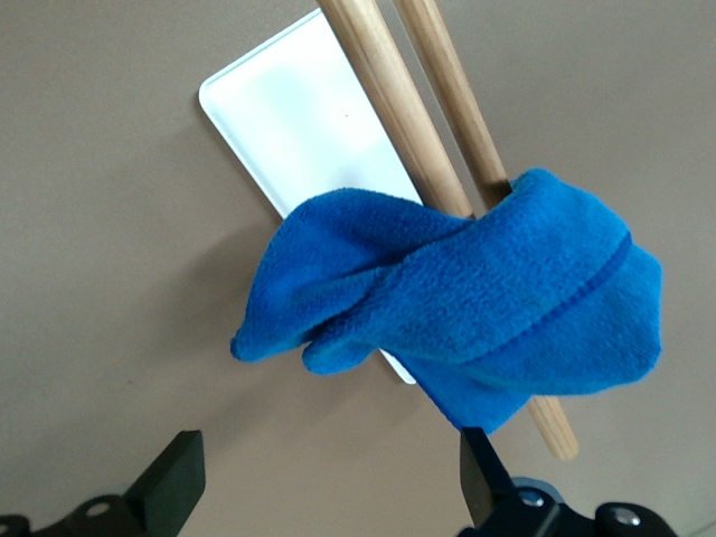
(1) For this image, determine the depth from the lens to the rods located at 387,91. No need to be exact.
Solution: 13 cm
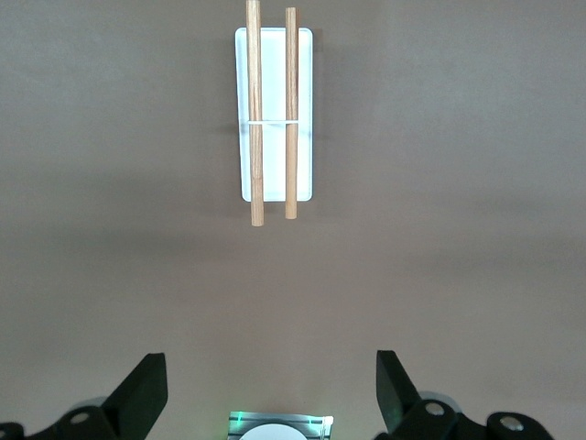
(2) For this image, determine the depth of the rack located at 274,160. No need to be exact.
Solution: 50 cm
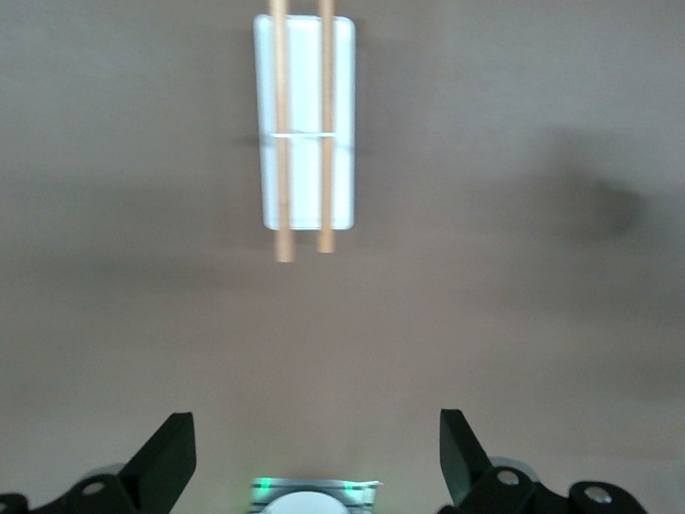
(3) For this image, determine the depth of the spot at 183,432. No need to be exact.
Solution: 14 cm
